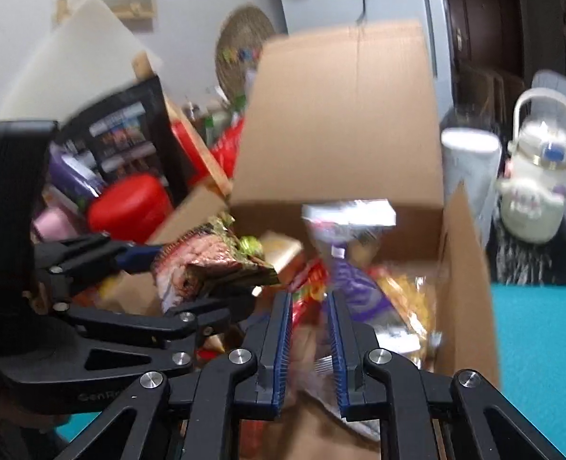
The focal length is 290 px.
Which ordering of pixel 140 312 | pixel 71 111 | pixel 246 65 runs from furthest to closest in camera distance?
pixel 246 65 > pixel 71 111 > pixel 140 312

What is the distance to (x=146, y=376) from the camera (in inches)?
2.68

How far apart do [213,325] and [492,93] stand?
3.091 ft

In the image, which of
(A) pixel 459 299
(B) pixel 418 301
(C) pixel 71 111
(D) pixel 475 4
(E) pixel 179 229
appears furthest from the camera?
(D) pixel 475 4

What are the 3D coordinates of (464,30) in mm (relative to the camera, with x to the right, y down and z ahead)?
(2067, -2344, 2344)

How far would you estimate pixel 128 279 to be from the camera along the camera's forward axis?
225 millimetres

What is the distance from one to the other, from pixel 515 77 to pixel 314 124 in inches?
41.62

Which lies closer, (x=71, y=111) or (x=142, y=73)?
(x=142, y=73)

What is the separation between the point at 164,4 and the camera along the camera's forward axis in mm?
493

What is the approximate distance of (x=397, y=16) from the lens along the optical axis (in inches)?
24.82

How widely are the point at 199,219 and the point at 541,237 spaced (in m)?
0.421

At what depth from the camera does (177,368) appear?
9.3 centimetres

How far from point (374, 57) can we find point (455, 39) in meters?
3.543

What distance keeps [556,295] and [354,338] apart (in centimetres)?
28.4

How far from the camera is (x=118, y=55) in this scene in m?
0.422

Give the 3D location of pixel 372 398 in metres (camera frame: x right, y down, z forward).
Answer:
(0.022, 0.045, 0.065)

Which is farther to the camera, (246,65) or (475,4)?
(475,4)

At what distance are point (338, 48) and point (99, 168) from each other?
0.356 meters

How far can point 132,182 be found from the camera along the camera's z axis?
0.312 meters

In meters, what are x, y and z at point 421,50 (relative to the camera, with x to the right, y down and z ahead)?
(0.159, -0.213, 0.272)

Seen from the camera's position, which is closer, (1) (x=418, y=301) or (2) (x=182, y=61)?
(1) (x=418, y=301)

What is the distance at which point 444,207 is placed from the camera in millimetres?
242

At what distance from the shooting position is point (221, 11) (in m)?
0.646
